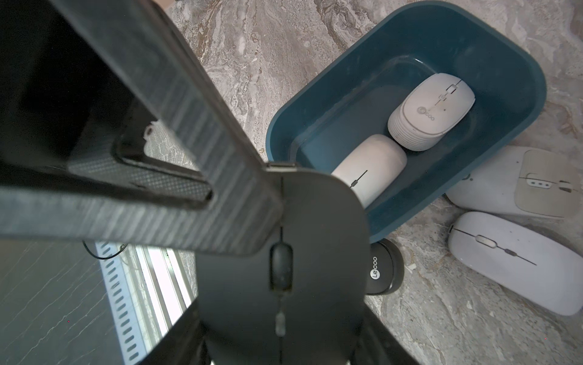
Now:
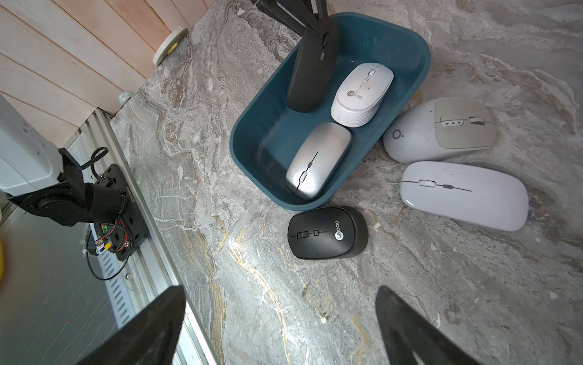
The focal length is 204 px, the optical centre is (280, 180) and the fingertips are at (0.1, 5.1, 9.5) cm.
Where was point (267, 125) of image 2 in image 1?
[308, 119]
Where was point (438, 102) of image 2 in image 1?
[527, 153]
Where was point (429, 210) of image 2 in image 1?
[476, 268]
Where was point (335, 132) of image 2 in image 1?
[391, 152]
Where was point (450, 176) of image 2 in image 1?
[515, 241]
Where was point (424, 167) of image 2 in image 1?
[486, 221]
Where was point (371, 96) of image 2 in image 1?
[444, 120]
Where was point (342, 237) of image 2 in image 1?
[378, 276]
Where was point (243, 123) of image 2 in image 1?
[287, 113]
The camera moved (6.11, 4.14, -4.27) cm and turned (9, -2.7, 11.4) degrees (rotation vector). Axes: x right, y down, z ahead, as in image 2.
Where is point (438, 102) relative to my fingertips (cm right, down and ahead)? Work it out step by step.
Match in image 1: (527, 153)
Lens distortion: small
Corrected for the turn = (527, 153) rotated by (-9, 2.7, -11.4) degrees = (537, 134)
Shift in x = 537 - 438 = 99 px
Pixels from centre = 537 - 280 = 257 px
Depth = (focal length × move right - pixels from centre × move ahead) / shift = (204 × 6.11 - 257 × (-4.27)) / 99 = (1246.44 - (-1097.39)) / 99 = 2343.83 / 99 = 23.7 cm
Right of the camera ≈ 18.4 cm
Down from the camera ≈ -8.3 cm
From the fingertips = (right, down, depth) - fingertips = (18.4, -8.3, 23.7) - (0.1, 5.1, 9.5) = (18.3, -13.4, 14.2) cm
Between the fingers? no
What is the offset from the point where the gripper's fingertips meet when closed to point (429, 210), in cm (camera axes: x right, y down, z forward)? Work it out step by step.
Match in image 1: (476, 268)
Lens distortion: small
Corrected for the turn = (476, 268) rotated by (-9, 2.7, -11.4) degrees = (530, 266)
Shift in x = 530 - 429 = 101 px
Pixels from centre = 530 - 280 = 250 px
Depth = (focal length × move right - pixels from centre × move ahead) / shift = (204 × 6.11 - 250 × (-4.27)) / 101 = (1246.44 - (-1067.5)) / 101 = 2313.94 / 101 = 22.9 cm
Right of the camera ≈ 16.7 cm
Down from the camera ≈ 3.2 cm
From the fingertips = (right, down, depth) - fingertips = (16.7, 3.2, 22.9) - (0.1, 5.1, 9.5) = (16.6, -1.9, 13.4) cm
Between the fingers? no
